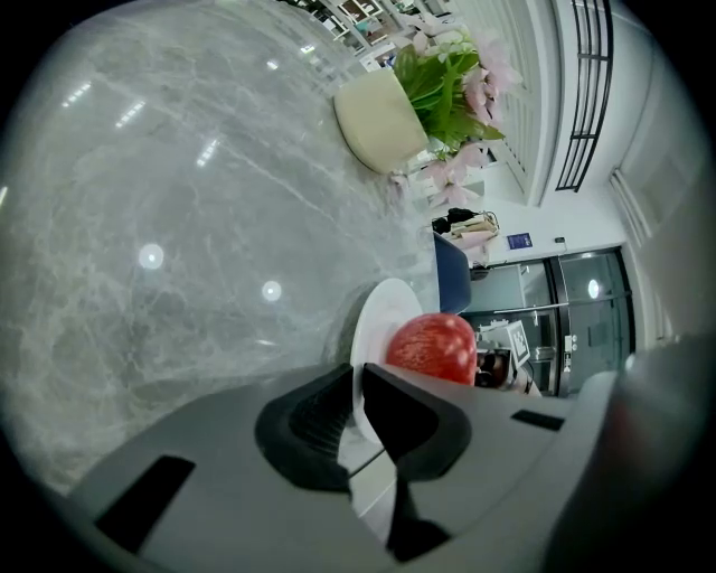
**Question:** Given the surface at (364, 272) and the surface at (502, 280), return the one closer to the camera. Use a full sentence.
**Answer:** Looking at the surface at (364, 272) and the surface at (502, 280), what sits nearer the lens is the surface at (364, 272).

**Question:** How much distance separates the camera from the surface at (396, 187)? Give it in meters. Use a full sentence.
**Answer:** Looking through the camera, the surface at (396, 187) is about 0.27 metres away.

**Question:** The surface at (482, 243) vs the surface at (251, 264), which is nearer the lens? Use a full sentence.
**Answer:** Checking the surface at (482, 243) against the surface at (251, 264), the one with less depth is the surface at (251, 264).

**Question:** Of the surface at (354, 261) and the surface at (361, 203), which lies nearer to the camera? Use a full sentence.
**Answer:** Measured from the camera, the closer of the surface at (354, 261) and the surface at (361, 203) is the surface at (354, 261).

